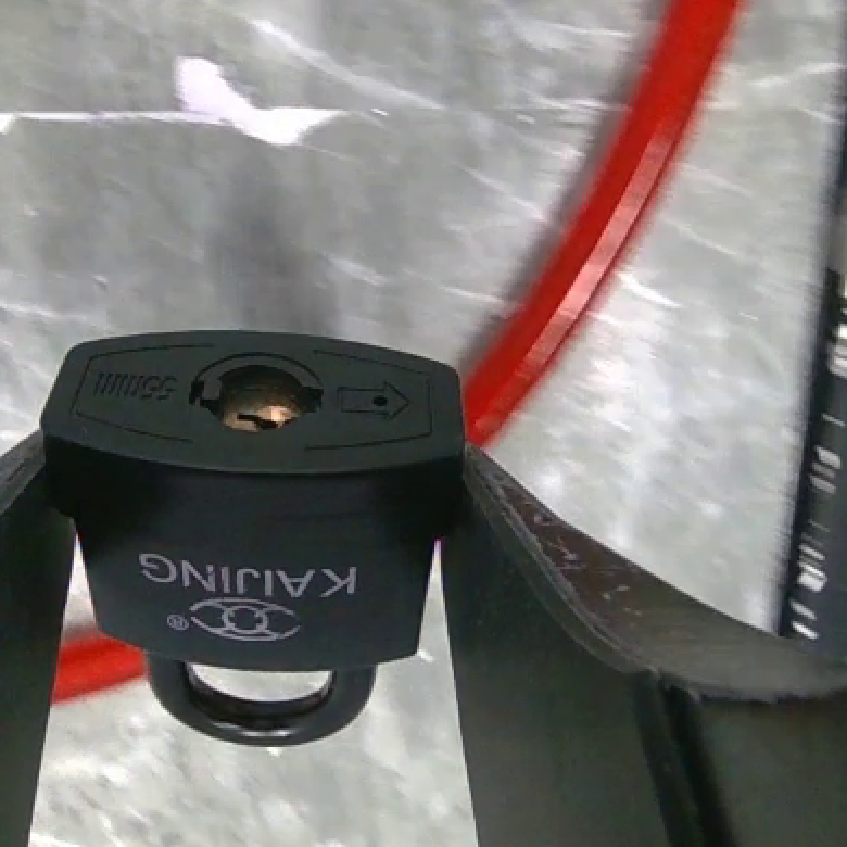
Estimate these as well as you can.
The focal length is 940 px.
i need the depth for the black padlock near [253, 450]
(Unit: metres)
About 0.117 m.

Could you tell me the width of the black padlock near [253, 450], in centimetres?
About 4.9 cm.

